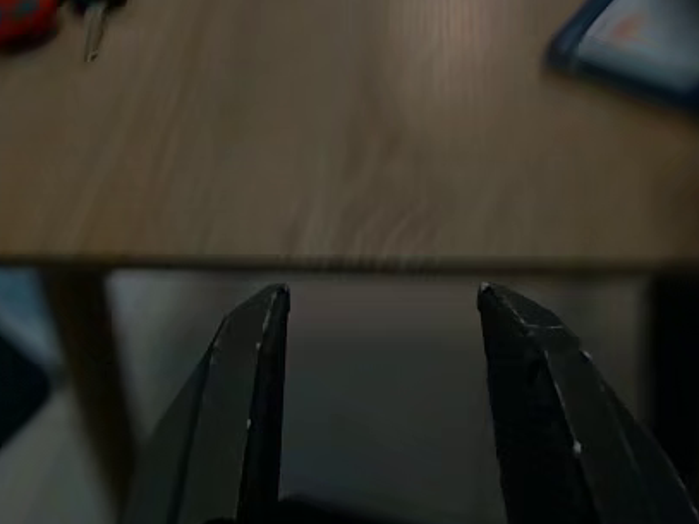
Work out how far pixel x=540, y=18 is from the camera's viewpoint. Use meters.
About 0.248 metres
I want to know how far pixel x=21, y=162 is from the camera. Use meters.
About 0.233 metres
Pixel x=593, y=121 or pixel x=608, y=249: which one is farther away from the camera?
Pixel x=593, y=121
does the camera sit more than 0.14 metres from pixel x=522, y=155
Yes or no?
Yes
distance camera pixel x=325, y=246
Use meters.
About 0.195 metres
